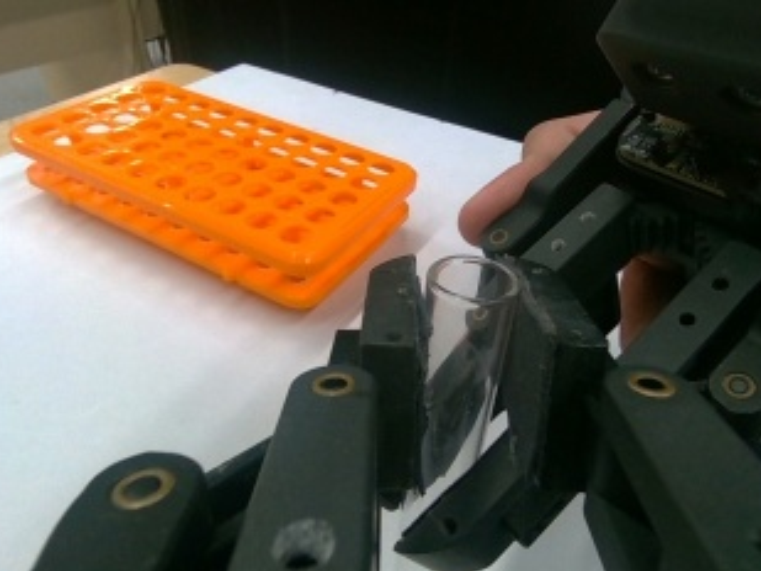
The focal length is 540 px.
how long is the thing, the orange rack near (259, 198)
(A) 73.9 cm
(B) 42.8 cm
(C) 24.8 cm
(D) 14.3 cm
(C)

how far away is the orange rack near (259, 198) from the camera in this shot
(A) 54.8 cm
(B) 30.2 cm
(B)

